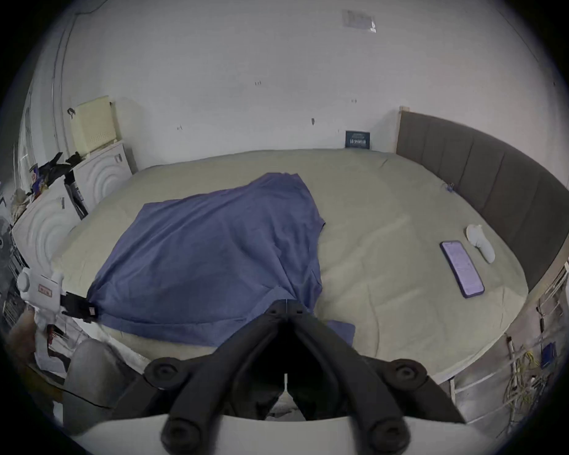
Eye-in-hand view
In this image, the depth of the surface at (x=261, y=291) is roughly 0.28 m.
Between the surface at (x=180, y=182) and the surface at (x=351, y=125), the object deeper in the scene is the surface at (x=351, y=125).
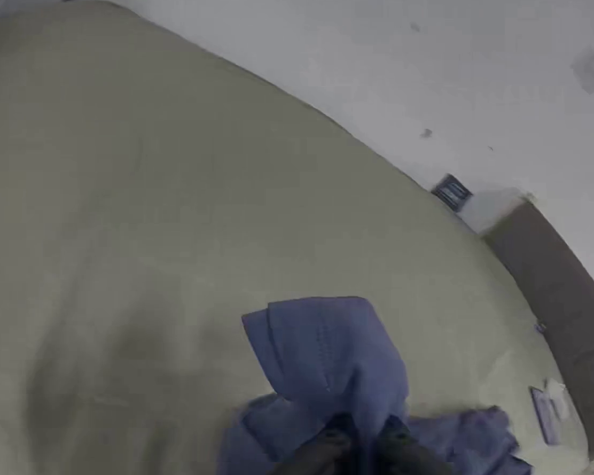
In this image, the depth of the surface at (x=391, y=42) is roughly 0.92 m.
Between the surface at (x=500, y=286) and the surface at (x=556, y=179), the object deeper in the scene is the surface at (x=556, y=179).
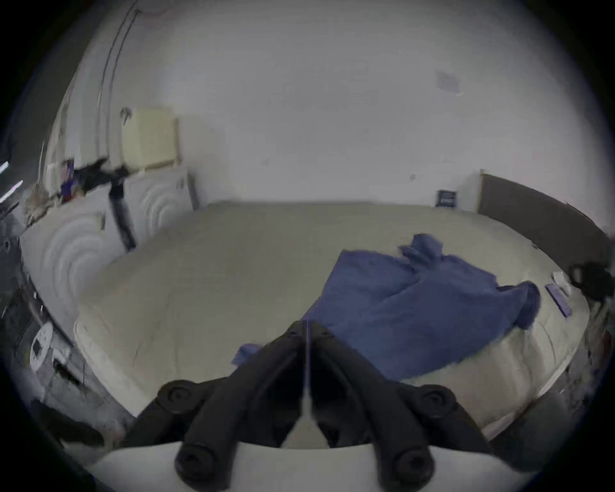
In this image, the depth of the surface at (x=195, y=328) is roughly 0.28 m.
Between the surface at (x=225, y=295) and the surface at (x=381, y=161), the object deeper in the scene is the surface at (x=381, y=161).
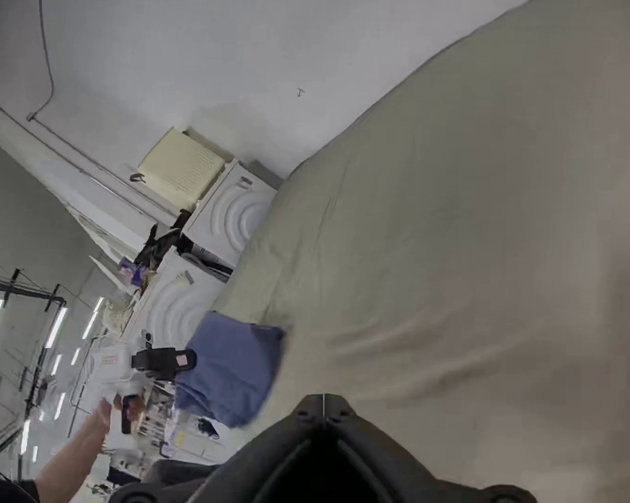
In this image, the depth of the surface at (x=401, y=303) is roughly 0.23 m.
Between the surface at (x=305, y=232) and the surface at (x=282, y=188), the object deeper in the scene is the surface at (x=282, y=188).
